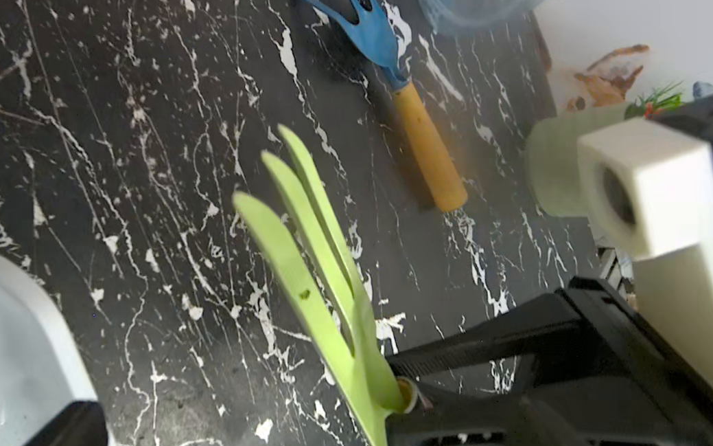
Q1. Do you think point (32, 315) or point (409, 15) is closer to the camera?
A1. Point (32, 315)

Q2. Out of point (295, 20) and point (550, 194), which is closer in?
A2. Point (295, 20)

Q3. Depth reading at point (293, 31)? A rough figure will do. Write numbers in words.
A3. Two hundred seventy-eight millimetres

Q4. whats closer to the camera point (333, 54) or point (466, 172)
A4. Point (333, 54)

